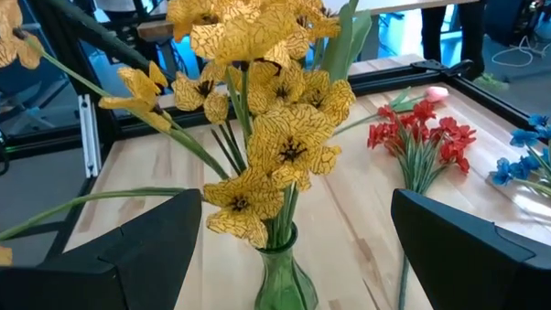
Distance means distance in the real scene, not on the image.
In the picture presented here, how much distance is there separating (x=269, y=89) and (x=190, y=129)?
0.515 meters

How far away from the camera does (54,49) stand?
1.618 ft

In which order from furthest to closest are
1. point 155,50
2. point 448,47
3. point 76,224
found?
point 448,47, point 155,50, point 76,224

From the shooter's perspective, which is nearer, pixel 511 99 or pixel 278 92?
pixel 278 92

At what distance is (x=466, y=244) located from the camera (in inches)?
2.88

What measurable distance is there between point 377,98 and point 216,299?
19.95 inches

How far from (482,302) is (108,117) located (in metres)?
0.651

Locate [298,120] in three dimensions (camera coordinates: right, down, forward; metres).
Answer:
(0.009, -0.014, 0.119)

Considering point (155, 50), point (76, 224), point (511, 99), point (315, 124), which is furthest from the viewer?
point (511, 99)

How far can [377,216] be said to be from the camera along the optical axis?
39.0 centimetres

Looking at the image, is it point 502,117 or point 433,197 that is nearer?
point 433,197

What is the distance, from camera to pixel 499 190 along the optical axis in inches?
15.85

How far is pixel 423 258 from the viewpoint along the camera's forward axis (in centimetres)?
9.1

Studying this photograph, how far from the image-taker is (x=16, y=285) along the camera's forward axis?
37 mm

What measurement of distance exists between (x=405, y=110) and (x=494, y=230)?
537 mm

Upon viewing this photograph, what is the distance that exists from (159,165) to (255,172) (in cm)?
45.5

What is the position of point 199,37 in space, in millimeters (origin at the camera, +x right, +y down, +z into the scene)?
(-27, -43, 107)

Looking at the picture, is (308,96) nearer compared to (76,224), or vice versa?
(308,96)

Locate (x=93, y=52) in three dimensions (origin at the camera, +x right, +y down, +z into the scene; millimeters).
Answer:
(-331, -187, 536)

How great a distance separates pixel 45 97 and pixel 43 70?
0.994 ft

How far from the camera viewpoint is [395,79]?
664 millimetres

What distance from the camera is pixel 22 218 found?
0.460m

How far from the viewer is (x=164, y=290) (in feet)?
0.251
